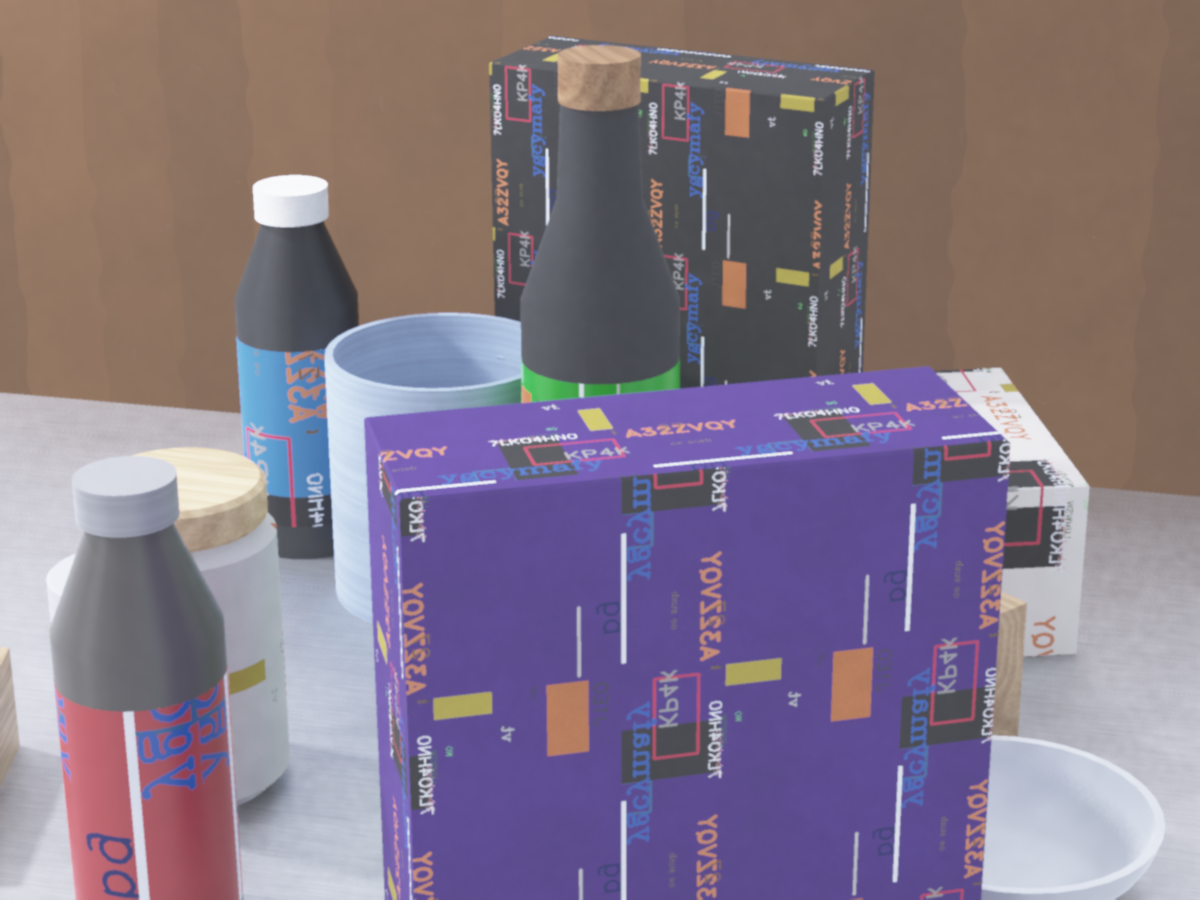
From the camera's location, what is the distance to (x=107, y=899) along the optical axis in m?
0.731

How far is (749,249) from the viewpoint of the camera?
98.2 centimetres

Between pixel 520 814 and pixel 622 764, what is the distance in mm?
30

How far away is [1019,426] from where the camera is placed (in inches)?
38.14

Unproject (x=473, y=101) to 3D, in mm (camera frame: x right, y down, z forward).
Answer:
(-71, -195, 1355)

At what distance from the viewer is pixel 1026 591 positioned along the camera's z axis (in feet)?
3.044

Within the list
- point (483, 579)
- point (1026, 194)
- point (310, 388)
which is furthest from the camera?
point (1026, 194)

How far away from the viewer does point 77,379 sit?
1.482 m

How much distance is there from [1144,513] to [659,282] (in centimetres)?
29.2

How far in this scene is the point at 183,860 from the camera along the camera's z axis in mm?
726

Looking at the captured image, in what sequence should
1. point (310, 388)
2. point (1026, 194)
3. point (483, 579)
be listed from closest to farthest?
point (483, 579) → point (310, 388) → point (1026, 194)

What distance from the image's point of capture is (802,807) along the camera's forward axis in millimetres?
657

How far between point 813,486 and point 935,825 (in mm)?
113

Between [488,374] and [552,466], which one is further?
[488,374]

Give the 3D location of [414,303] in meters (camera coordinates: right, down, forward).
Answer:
(-0.108, -0.085, 1.410)

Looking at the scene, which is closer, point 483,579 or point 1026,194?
point 483,579

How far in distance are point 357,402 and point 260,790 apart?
0.170 metres

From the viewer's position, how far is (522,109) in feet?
3.302

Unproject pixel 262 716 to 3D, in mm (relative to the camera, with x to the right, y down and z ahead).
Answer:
(-115, 91, 827)

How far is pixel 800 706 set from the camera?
64.5cm

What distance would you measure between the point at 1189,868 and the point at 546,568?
0.980 ft

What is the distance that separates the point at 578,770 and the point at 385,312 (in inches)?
31.73

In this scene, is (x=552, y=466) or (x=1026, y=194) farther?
(x=1026, y=194)
